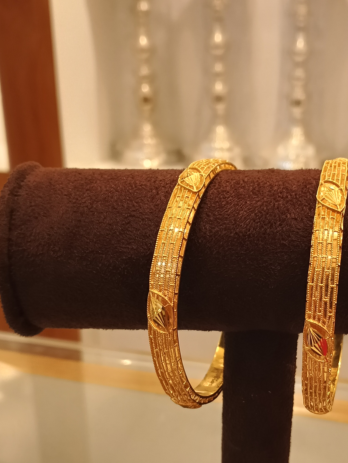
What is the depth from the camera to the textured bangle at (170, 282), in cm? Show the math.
Edge pixels: (195, 161), (181, 406)
Real size across the line of sight ≈ 6.7 cm
Size in pixels = √((195 - 181)² + (406 - 161)²) = 245 px
Focal length ≈ 580 px
Distance from the camera = focal length × real size / size in pixels = 580 × 6.7 / 245 = 15.9 cm
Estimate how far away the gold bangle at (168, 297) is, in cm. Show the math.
Edge pixels: (195, 161), (181, 406)
Real size across the line of sight ≈ 6.7 cm
Size in pixels = √((195 - 181)² + (406 - 161)²) = 245 px
Distance from the camera = focal length × real size / size in pixels = 580 × 6.7 / 245 = 15.9 cm
